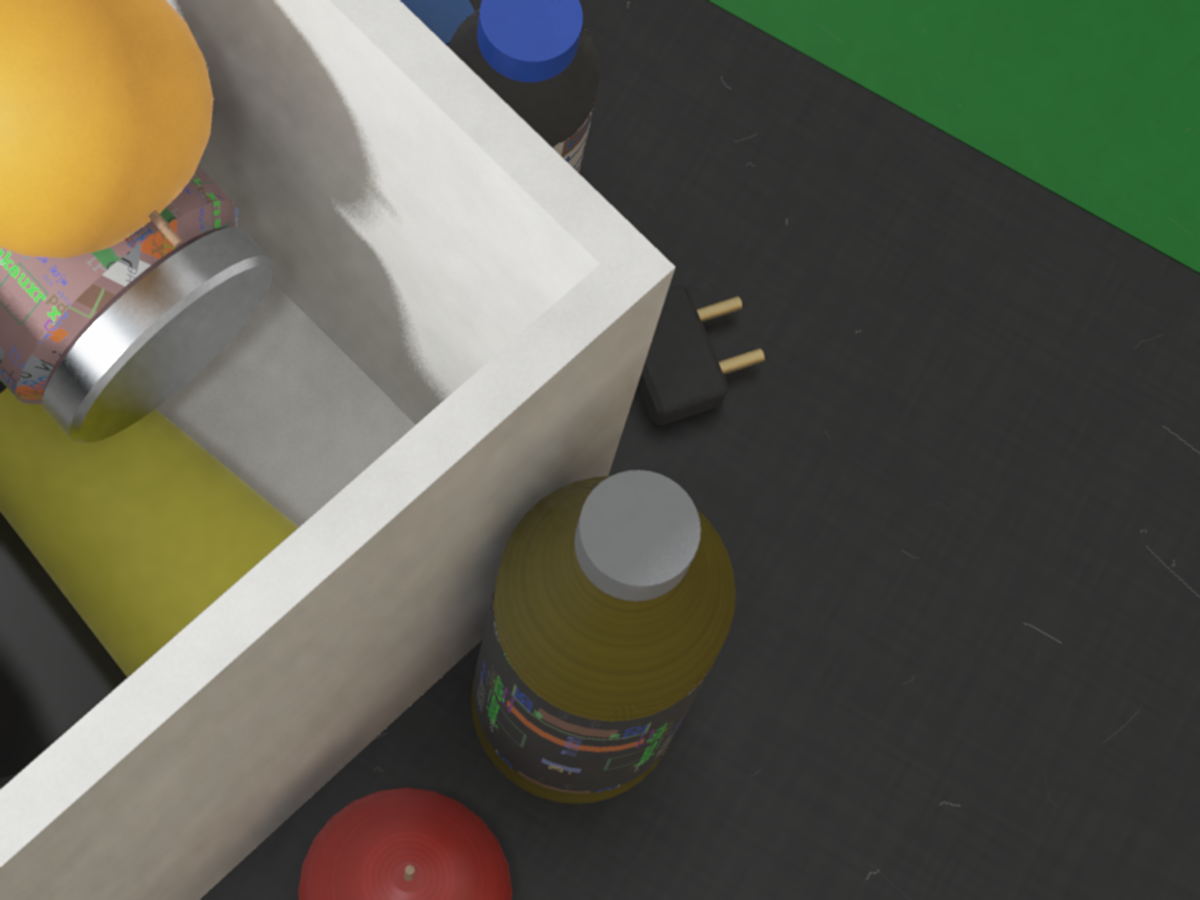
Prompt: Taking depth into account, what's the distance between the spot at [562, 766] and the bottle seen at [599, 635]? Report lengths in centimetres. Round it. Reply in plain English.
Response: 10cm

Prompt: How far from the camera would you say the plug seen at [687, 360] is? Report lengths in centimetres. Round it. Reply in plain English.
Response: Roughly 87cm.

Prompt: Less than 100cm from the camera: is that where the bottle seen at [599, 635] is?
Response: Yes

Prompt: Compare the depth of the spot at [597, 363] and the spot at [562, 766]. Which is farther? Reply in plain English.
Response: The spot at [562, 766] is deeper.

